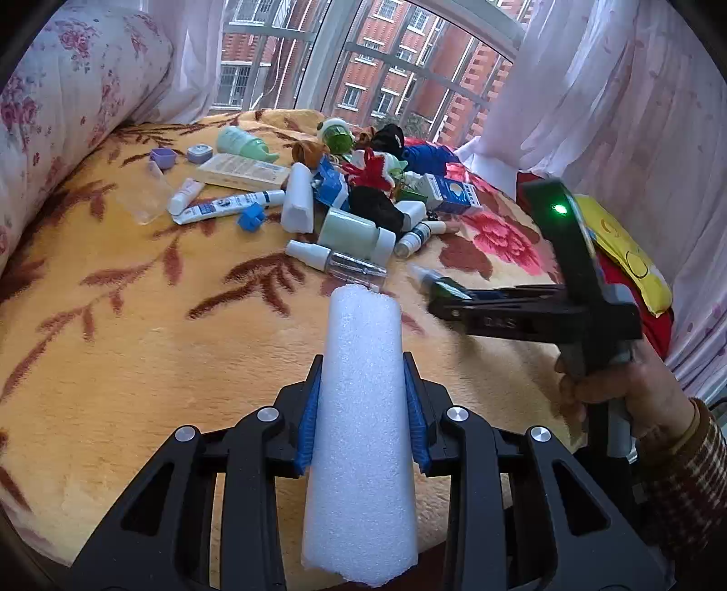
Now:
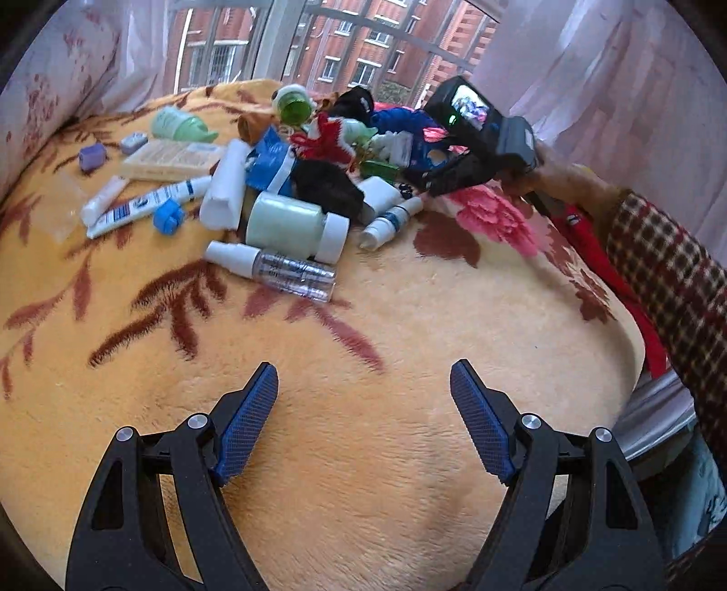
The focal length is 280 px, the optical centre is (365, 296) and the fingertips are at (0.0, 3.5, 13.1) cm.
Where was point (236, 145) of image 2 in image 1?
[299, 168]
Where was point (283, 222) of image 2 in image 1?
[349, 231]
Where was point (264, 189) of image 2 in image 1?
[330, 205]
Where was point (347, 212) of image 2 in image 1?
[393, 228]
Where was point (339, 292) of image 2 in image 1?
[386, 286]
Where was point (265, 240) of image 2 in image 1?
[333, 243]
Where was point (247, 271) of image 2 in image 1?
[321, 264]
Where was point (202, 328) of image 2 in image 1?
[289, 299]
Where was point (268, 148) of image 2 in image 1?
[326, 173]
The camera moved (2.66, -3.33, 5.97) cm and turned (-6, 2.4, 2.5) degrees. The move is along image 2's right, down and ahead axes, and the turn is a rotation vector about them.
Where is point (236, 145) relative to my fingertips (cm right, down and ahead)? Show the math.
Match in image 1: (299, 168)
Lens distortion: too large to triangulate
Depth: about 21.1 cm
Right of the camera: about -11.9 cm
Down from the camera: about -13.9 cm
From the fingertips = (right, down, depth) - fingertips = (-11.9, -13.9, 21.1) - (0.0, 3.5, 13.1) = (-11.9, -17.4, 8.0) cm
Between the fingers? no
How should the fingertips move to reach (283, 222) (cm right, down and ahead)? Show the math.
Match in image 1: (349, 231)
Lens distortion: too large to triangulate
Depth: about 17.6 cm
Right of the camera: about -5.5 cm
Down from the camera: about -4.9 cm
From the fingertips = (right, down, depth) - fingertips = (-5.5, -4.9, 17.6) - (0.0, 3.5, 13.1) = (-5.5, -8.4, 4.5) cm
Between the fingers? no
